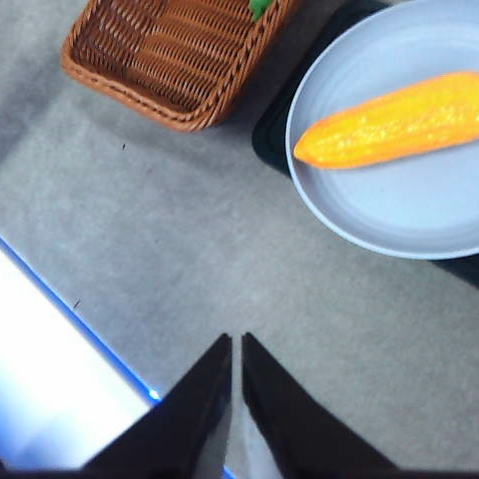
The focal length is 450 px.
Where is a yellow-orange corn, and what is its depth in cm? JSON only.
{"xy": [400, 120], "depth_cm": 30.1}
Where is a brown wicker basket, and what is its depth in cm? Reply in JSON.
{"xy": [177, 50], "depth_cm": 44.6}
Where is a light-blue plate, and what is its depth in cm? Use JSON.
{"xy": [425, 215], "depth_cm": 31.8}
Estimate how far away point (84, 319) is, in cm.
40.9
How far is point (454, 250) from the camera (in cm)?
29.0
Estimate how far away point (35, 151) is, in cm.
49.6
